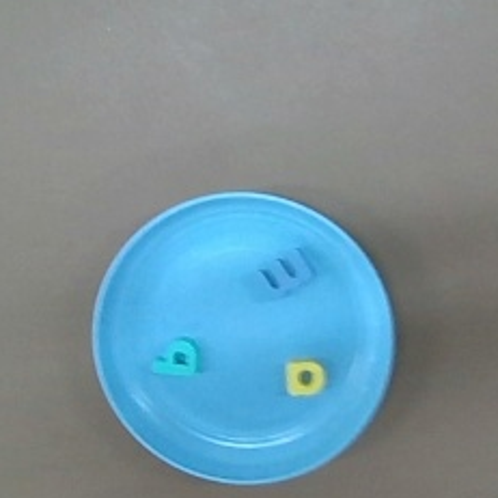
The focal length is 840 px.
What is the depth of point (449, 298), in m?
0.567
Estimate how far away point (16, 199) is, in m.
0.570
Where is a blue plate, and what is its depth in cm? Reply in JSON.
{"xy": [244, 339], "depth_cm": 57.1}
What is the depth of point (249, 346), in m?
0.571
